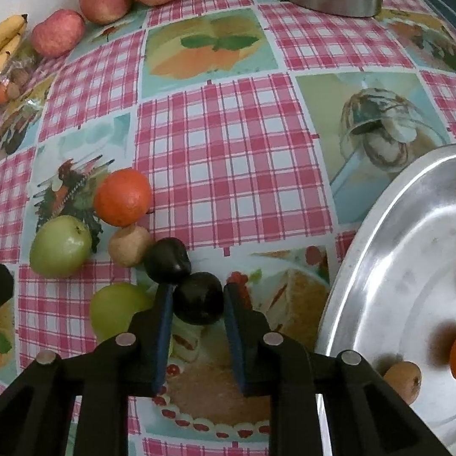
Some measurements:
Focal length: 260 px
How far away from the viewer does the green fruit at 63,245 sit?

5.6 inches.

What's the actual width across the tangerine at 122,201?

1.2 inches.

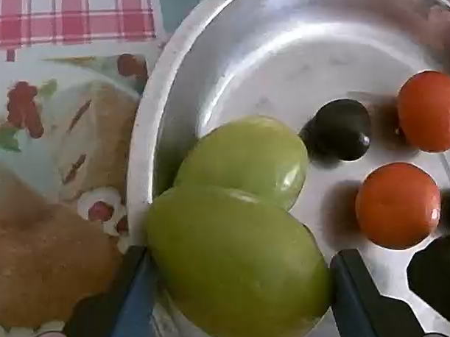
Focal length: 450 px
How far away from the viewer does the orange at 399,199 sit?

6.8 inches.

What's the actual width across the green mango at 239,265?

1.5 inches.

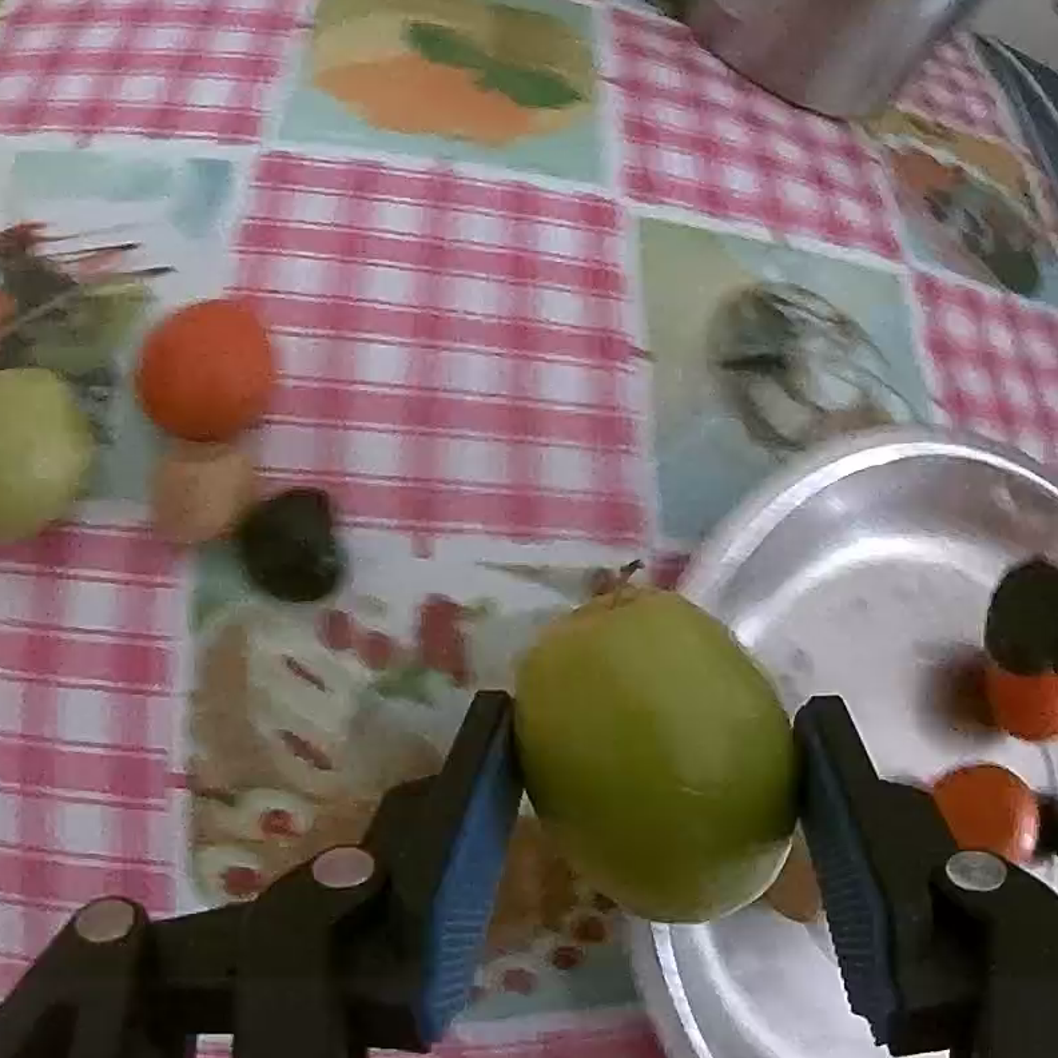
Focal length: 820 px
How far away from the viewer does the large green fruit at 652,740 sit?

3.9 inches.

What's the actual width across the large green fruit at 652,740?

1.4 inches.

